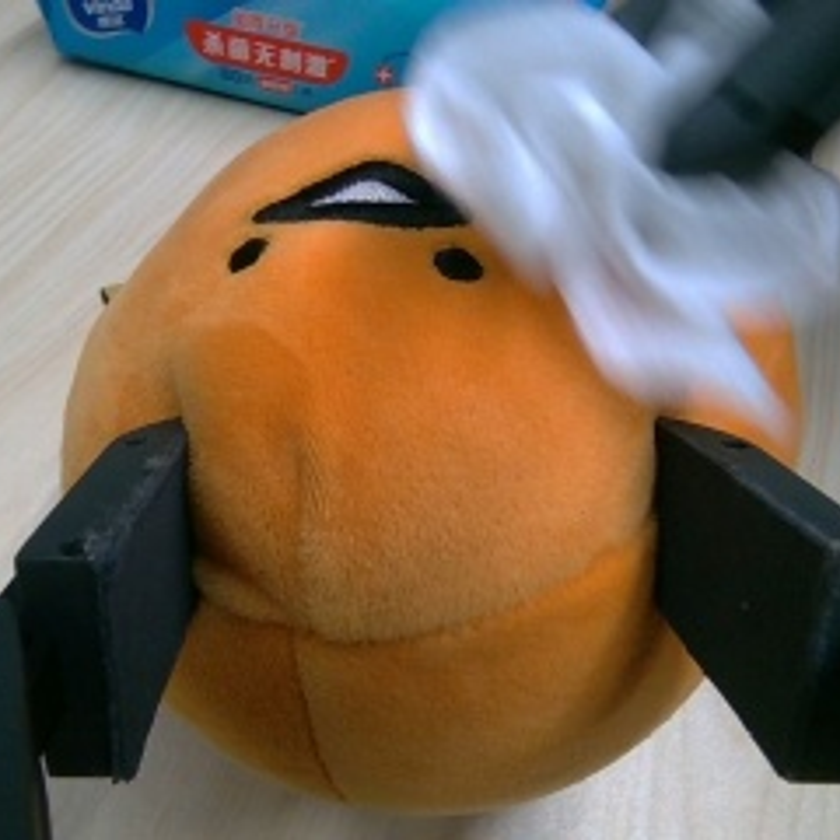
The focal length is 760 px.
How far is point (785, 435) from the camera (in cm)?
9.8
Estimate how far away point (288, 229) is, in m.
0.086
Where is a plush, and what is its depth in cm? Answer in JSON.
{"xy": [432, 663], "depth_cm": 7.9}
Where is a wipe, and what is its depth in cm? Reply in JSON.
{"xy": [544, 99], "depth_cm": 8.3}
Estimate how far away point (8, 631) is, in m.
0.062
